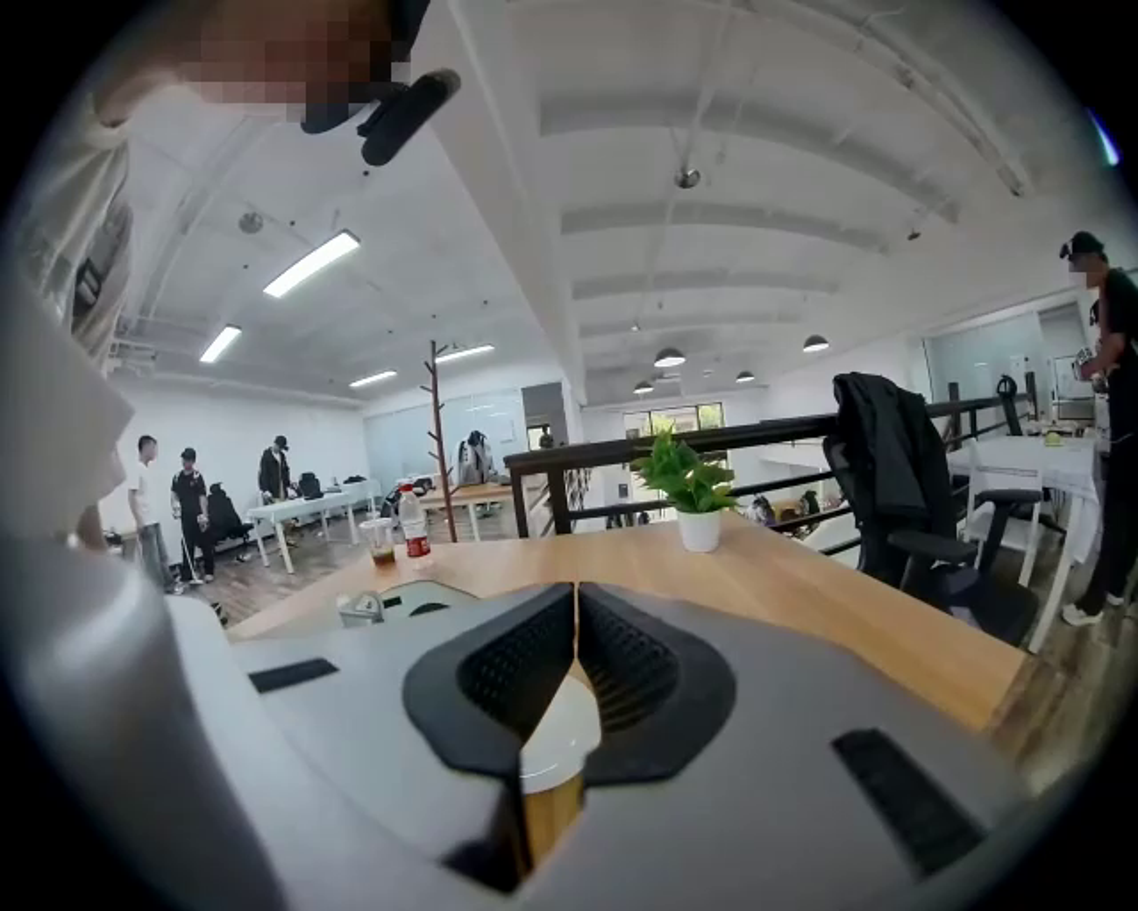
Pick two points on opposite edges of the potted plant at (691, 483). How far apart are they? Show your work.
Physical size ≈ 24.6 cm
Opposite edges: (659, 434), (720, 526)
Size in pixels = √((720 − 659)² + (526 − 434)²) = 110 px
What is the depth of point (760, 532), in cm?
59.2
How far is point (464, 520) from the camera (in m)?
4.51
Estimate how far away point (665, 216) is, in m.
2.60
